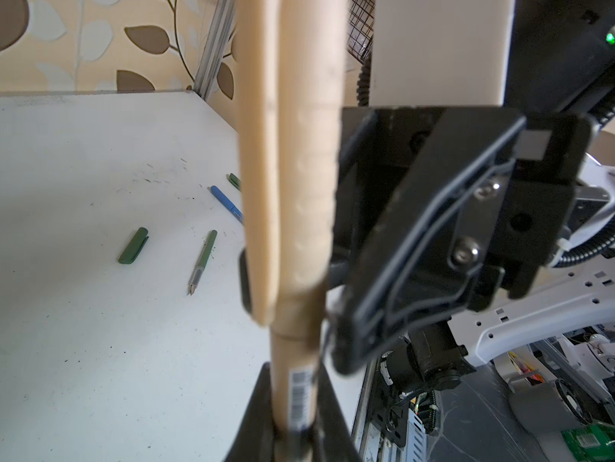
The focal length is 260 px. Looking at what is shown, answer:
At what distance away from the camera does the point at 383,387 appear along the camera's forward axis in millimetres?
440

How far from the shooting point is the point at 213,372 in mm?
312

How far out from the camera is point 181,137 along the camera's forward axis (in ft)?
1.799

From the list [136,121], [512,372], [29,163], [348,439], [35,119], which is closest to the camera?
[348,439]

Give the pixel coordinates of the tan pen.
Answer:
(291, 360)

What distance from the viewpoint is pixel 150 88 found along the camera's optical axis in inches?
23.89

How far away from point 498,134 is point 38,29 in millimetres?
624

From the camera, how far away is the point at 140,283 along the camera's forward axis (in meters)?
0.325

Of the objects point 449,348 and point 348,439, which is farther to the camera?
point 449,348

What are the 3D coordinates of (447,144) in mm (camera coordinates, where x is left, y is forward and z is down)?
(-37, 71, -22)

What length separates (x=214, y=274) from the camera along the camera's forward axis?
395mm

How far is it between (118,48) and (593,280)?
2.719 feet

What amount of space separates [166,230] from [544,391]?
2.729 feet

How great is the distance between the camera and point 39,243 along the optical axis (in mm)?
286

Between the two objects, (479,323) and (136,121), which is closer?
(479,323)

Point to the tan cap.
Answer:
[309, 180]

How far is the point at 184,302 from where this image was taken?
13.51 inches

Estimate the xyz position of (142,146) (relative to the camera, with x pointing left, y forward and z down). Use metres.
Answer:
(0.312, 0.468, -0.149)

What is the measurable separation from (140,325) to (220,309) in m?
0.102
